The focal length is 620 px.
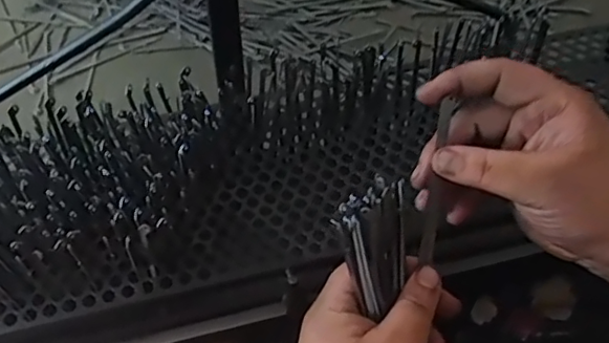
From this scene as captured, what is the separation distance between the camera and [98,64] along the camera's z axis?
56.9 cm

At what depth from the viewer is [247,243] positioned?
1.258 feet

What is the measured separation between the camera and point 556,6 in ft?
2.16

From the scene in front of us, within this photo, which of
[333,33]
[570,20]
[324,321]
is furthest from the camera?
[570,20]

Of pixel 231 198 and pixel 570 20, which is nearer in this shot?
pixel 231 198

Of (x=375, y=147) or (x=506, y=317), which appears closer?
(x=375, y=147)

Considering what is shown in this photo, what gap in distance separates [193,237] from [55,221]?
84 mm

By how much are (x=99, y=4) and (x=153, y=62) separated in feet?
0.32

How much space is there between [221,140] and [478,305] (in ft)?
0.87

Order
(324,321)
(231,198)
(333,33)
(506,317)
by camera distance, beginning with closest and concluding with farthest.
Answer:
1. (324,321)
2. (231,198)
3. (506,317)
4. (333,33)

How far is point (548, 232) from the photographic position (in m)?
0.33

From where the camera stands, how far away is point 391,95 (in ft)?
1.51

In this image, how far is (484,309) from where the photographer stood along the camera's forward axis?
52.0 cm

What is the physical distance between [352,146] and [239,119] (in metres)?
0.08

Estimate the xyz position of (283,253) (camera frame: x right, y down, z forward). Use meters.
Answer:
(-0.014, 0.052, 0.383)

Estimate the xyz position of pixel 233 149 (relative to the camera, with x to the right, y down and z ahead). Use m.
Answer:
(-0.050, -0.015, 0.426)

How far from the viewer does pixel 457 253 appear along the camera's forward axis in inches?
16.94

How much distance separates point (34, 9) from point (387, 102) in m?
0.38

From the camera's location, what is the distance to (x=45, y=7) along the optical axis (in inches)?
23.84

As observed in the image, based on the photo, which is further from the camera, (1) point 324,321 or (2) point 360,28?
(2) point 360,28

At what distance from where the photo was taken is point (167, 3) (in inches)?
23.41

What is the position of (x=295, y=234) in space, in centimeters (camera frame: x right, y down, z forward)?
(-0.7, 4.1, 39.2)
